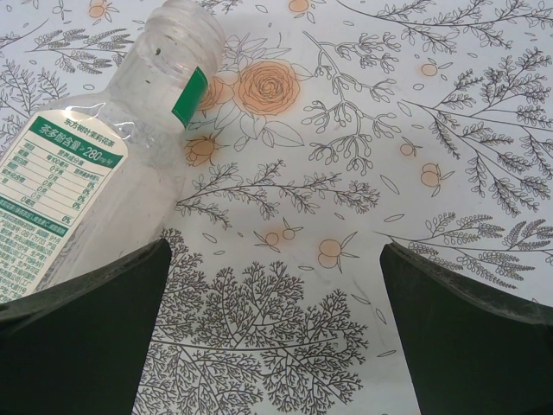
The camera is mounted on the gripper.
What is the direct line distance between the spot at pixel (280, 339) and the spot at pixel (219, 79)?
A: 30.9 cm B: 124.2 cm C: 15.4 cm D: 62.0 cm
C
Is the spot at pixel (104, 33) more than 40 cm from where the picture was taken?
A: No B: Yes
A
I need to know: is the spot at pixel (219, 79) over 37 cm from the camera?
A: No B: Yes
A
